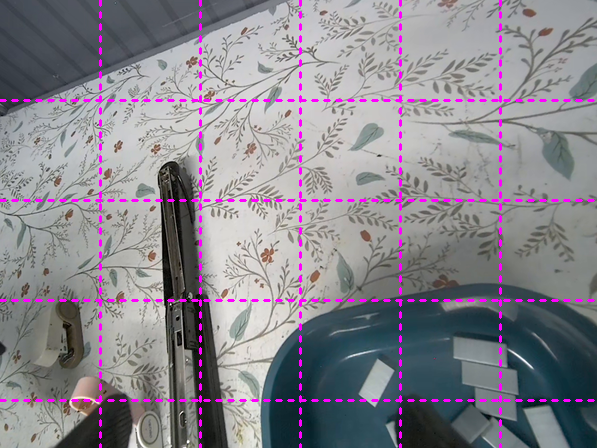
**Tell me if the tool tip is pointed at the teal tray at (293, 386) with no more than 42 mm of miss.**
no

